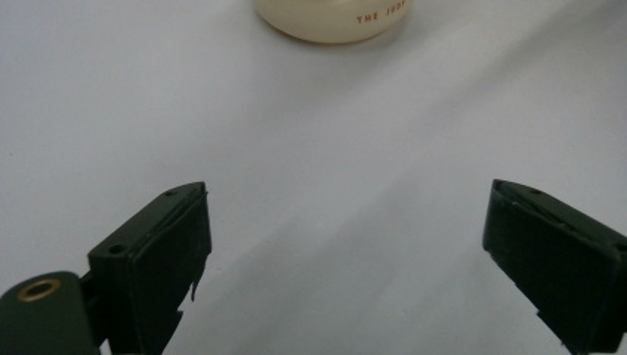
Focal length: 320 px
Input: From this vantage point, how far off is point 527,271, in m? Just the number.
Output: 0.078
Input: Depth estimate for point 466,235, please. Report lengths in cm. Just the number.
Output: 13.2
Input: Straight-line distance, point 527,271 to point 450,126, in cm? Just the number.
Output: 9.6
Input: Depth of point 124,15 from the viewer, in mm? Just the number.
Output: 204
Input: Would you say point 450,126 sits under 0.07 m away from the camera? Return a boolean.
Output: false
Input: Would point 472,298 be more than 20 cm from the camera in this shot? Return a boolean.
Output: false
